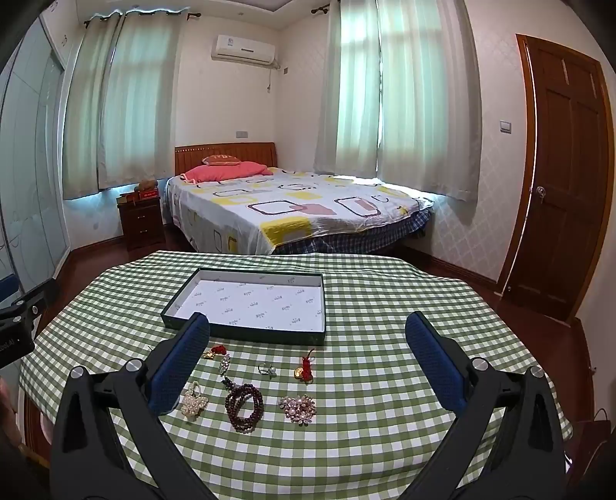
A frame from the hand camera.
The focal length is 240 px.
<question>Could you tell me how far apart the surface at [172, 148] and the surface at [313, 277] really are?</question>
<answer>roughly 2.40 meters</answer>
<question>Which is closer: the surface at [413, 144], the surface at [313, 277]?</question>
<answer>the surface at [313, 277]</answer>
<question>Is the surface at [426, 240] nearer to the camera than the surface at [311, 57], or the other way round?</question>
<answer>the surface at [426, 240]</answer>
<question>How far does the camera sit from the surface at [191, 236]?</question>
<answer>roughly 1.58 meters</answer>
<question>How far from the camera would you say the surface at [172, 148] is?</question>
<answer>roughly 2.10 meters</answer>
